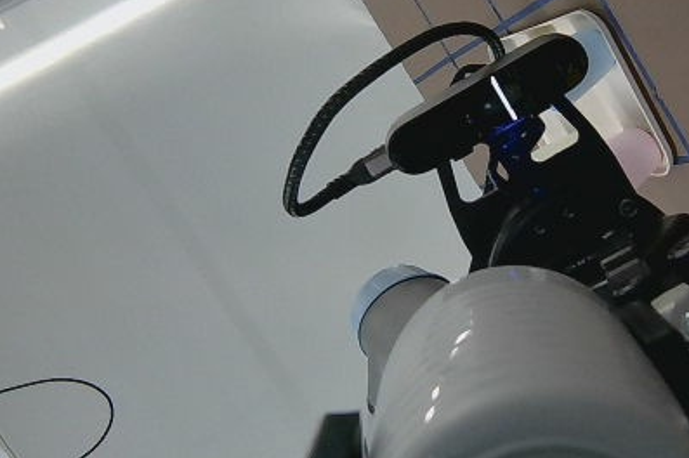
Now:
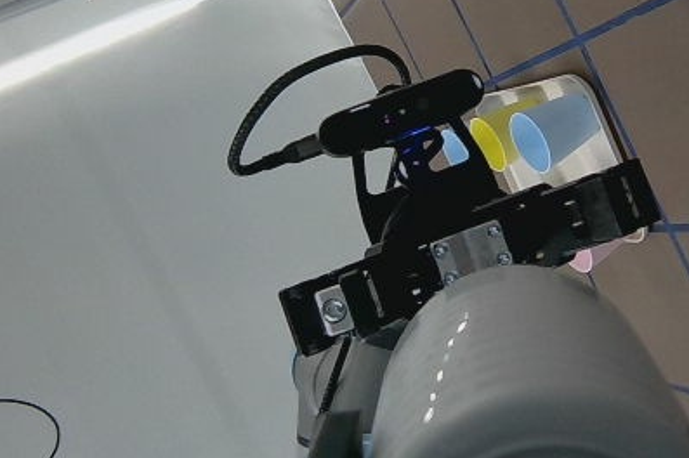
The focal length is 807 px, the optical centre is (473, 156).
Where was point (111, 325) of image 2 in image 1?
[154, 301]
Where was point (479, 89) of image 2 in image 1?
moved
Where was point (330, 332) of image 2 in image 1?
moved
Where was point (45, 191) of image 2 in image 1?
[76, 176]
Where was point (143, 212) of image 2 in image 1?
[173, 188]
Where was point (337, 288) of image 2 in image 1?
moved
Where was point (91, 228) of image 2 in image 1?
[124, 208]
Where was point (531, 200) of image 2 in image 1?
moved
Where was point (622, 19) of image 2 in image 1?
out of view
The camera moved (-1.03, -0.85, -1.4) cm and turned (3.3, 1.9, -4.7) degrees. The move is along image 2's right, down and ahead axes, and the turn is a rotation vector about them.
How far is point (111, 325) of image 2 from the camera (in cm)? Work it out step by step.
Same point in image 1: (154, 301)
Lens distortion: small
Without the rotation = (154, 301) rotated by (-3.3, -1.9, 4.7) degrees = (106, 323)
Parallax in x = 106 - 111 = -5 px, too small to triangulate
Estimated depth ≈ 226.3 cm
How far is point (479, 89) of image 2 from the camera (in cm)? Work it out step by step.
Same point in image 1: it moved, so can't triangulate
Estimated depth ≈ 36.2 cm
